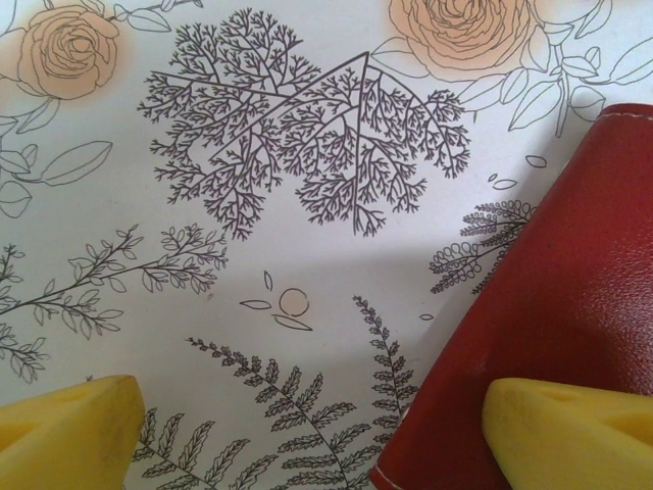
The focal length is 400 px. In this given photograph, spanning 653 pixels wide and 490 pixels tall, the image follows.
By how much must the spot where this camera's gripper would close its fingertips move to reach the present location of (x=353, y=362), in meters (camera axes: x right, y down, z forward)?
(0.004, -0.005, 0.006)

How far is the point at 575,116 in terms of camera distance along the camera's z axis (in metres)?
0.102

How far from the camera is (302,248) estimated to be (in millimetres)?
102

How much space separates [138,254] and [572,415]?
10.2 cm

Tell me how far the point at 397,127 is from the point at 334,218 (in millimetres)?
29

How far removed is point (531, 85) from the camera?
0.338 feet

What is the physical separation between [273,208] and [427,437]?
67 mm

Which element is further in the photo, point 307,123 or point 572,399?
point 307,123

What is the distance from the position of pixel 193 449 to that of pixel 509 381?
7.8 centimetres

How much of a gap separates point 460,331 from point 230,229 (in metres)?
0.063

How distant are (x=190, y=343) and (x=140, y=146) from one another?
0.174 ft

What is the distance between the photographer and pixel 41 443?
6.1 centimetres

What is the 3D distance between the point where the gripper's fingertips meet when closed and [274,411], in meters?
0.018

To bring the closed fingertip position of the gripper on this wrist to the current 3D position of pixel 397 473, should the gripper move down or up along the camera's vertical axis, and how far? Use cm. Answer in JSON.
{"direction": "down", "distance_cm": 2.1}

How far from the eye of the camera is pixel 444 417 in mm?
94

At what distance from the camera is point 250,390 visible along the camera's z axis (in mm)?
100

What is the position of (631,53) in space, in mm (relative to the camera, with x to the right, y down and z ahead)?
(79, -50, 103)

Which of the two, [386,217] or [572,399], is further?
[386,217]

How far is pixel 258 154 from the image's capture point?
103 mm

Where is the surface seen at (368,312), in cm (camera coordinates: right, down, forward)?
(1.0, 1.7, 10.0)

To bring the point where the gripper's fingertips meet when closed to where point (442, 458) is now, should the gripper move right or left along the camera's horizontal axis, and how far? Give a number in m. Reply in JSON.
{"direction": "right", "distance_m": 0.025}

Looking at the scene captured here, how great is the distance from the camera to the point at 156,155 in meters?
0.104

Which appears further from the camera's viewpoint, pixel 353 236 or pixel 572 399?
pixel 353 236

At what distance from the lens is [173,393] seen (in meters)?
0.100

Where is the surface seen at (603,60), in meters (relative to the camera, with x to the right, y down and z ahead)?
(0.072, -0.048, 0.103)
